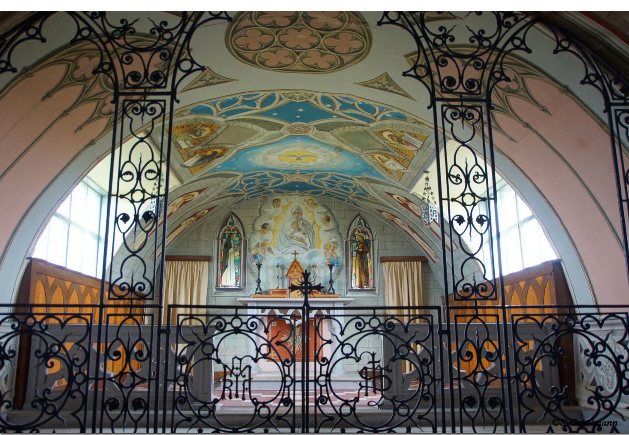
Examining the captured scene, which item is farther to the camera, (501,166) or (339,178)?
(339,178)

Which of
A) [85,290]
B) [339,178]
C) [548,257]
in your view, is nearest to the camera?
[548,257]

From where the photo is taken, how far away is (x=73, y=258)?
908 centimetres

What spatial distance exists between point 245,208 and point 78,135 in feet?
23.9

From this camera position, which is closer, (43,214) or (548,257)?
(43,214)

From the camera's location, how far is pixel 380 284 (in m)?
13.2

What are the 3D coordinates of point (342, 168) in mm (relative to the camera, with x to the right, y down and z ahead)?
(563, -987, 10699)

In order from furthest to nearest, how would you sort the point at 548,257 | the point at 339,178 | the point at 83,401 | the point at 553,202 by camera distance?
1. the point at 339,178
2. the point at 548,257
3. the point at 553,202
4. the point at 83,401

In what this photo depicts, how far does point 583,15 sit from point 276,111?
15.3ft

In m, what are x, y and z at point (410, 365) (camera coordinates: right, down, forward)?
(2.20, 3.40, 12.03)

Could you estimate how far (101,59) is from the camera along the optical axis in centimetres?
410

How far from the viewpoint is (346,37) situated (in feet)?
18.7

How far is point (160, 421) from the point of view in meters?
5.65

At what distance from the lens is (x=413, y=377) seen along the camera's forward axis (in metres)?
5.91

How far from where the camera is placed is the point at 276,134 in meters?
8.92

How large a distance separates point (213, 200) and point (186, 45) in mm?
6882

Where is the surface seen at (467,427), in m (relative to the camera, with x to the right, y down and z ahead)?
(1.62, 2.22, 5.53)

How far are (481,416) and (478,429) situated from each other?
0.56 m

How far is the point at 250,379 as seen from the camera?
4.44 metres

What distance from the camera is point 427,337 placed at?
160 inches

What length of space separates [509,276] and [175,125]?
19.6ft

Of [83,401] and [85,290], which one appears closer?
[83,401]

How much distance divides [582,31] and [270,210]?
9810 millimetres
